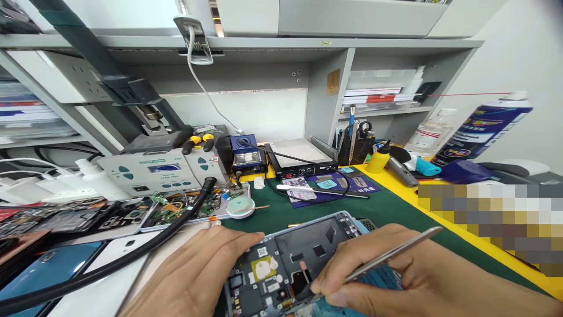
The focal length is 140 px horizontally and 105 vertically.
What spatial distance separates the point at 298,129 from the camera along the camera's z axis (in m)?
0.553

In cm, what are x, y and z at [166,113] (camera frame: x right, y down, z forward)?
(-21.6, -11.5, 26.9)

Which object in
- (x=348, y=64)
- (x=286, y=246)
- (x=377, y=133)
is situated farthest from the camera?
(x=377, y=133)

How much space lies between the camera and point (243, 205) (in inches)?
9.54

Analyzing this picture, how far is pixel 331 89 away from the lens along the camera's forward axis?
0.337m

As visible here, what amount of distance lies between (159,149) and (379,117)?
2.276 ft

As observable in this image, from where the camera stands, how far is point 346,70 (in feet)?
0.950

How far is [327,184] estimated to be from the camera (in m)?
0.324

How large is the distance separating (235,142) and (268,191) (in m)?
0.200

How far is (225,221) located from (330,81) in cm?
45.6

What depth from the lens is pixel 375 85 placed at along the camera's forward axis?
1.107 feet

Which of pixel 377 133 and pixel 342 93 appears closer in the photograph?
pixel 342 93

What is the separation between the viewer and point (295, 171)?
13.27 inches

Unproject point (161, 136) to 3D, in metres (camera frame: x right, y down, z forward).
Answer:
(-0.239, -0.060, 0.285)

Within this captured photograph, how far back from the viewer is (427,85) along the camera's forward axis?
0.396 m

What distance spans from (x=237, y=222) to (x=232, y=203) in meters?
0.046

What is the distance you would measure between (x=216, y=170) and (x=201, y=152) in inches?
2.20

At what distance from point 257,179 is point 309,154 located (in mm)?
159

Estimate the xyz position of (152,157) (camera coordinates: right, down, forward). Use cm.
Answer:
(-22.8, -0.3, 25.3)

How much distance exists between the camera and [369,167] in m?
0.370

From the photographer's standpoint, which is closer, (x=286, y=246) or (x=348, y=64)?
(x=286, y=246)

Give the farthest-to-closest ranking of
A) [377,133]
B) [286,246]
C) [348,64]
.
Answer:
[377,133] → [348,64] → [286,246]
